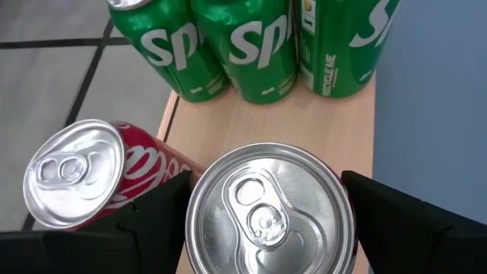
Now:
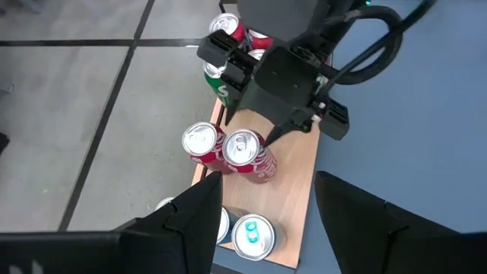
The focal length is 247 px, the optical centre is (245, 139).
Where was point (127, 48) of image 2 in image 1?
[95, 47]
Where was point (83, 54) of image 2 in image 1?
[44, 56]
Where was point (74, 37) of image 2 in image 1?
[34, 38]
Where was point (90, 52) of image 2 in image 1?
[52, 54]
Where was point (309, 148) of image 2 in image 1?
hidden
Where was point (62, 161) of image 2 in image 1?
[14, 182]
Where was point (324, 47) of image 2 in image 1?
moved
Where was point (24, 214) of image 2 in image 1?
out of view
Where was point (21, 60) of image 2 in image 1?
out of view
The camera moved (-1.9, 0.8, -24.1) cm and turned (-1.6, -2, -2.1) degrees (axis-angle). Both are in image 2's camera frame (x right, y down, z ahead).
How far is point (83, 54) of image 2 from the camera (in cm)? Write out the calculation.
Same point in image 1: (44, 56)
Lens distortion: small
Corrected for the turn = (44, 56) rotated by (1.6, 2, 2.1) degrees = (59, 44)
Disparity in x = 59 - 83 = -24 px
Pixels from centre = 59 - 245 = -186 px
Depth = (focal length * move right - pixels from centre * move ahead) / disparity = (247 * (-1.9) - (-186) * (-24.1)) / (-24) = (-469.3 - 4482.6) / (-24) = -4951.9 / (-24) = 206.3 cm
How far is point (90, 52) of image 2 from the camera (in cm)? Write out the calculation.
Same point in image 1: (52, 54)
Lens distortion: small
Corrected for the turn = (52, 54) rotated by (1.6, 2, 2.1) degrees = (67, 42)
Disparity in x = 67 - 90 = -23 px
Pixels from centre = 67 - 245 = -178 px
Depth = (focal length * move right - pixels from centre * move ahead) / disparity = (247 * (-1.9) - (-178) * (-24.1)) / (-23) = (-469.3 - 4289.8) / (-23) = -4759.1 / (-23) = 206.9 cm
